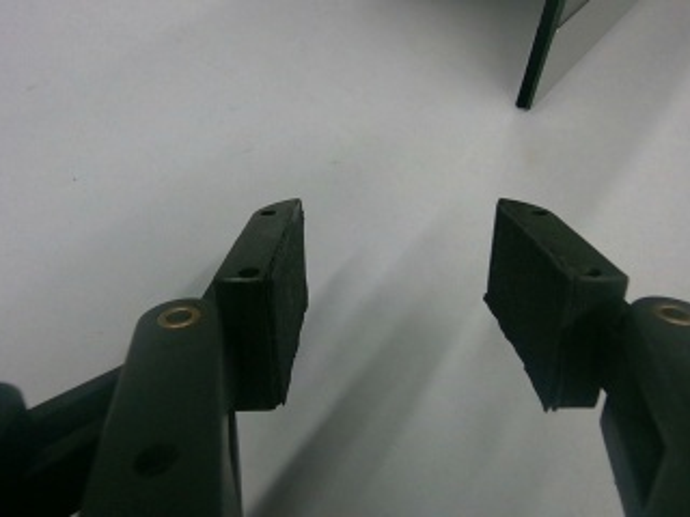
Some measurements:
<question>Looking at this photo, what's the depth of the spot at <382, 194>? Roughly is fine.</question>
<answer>It's roughly 5 inches from the lens.</answer>
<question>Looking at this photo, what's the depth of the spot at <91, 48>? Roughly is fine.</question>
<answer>It's roughly 6 inches from the lens.</answer>
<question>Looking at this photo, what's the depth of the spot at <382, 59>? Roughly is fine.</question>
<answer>It's roughly 6 inches from the lens.</answer>
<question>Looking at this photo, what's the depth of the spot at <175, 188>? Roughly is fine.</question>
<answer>It's roughly 5 inches from the lens.</answer>
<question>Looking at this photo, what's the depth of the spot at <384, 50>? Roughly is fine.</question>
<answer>It's roughly 6 inches from the lens.</answer>
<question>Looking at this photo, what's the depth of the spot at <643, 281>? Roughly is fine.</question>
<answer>It's roughly 5 inches from the lens.</answer>
